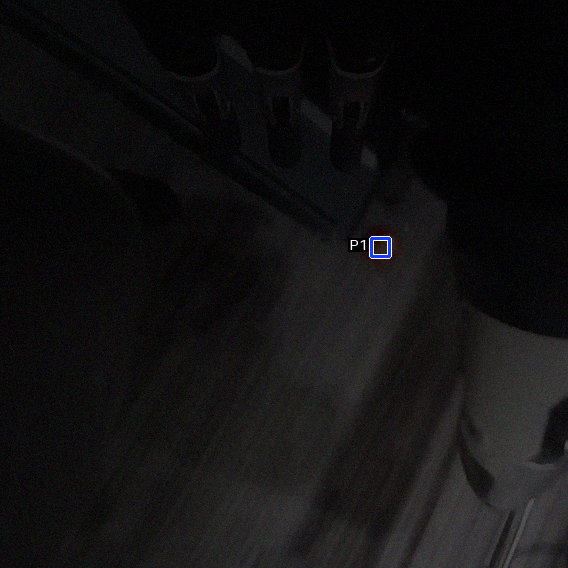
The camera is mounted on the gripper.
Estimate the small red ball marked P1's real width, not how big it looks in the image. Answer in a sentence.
The small red ball marked P1 has a width of 6.1 cm.
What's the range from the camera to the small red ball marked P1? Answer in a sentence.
In this image, the depth of the small red ball marked P1 is roughly 63.0 cm.
